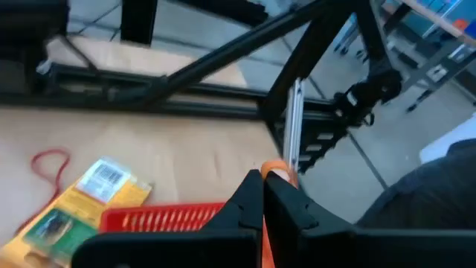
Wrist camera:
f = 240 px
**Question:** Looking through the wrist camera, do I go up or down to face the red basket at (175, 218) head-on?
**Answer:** Head down to aim at the red basket at (175, 218).

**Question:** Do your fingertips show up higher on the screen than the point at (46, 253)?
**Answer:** Yes.

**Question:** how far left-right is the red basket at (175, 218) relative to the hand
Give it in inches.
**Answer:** Just about 2.8 in left.

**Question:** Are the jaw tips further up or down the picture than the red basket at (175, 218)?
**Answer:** In the picture, the jaw tips appear further up.

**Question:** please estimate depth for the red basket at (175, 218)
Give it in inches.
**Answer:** Roughly 9.1 in.

